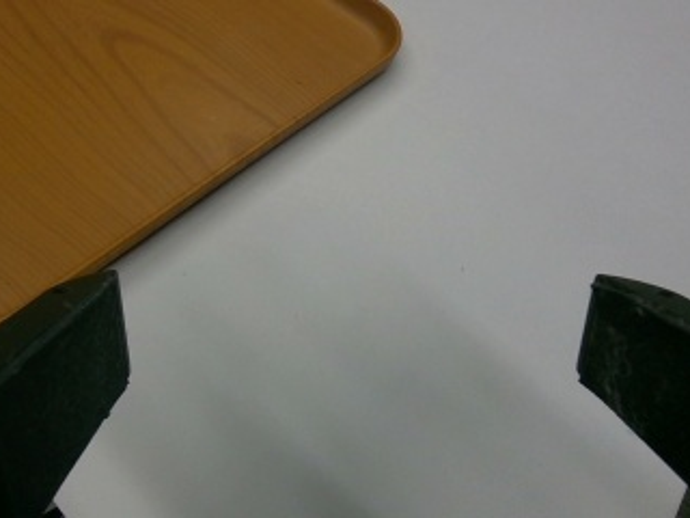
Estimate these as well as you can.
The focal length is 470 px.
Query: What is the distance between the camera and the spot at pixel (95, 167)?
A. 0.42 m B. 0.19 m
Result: B
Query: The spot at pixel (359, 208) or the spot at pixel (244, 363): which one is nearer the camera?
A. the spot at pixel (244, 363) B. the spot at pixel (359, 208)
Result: A
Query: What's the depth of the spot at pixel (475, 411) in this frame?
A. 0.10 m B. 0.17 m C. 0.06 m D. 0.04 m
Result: B
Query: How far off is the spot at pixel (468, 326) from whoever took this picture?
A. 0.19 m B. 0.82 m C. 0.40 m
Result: A
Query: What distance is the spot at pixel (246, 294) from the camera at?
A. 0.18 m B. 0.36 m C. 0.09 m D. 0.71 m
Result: A
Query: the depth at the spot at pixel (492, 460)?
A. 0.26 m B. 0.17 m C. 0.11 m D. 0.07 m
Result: B
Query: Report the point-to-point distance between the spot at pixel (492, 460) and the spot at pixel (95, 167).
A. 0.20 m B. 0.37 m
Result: A
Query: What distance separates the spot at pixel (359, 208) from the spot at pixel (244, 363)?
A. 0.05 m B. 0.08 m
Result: B
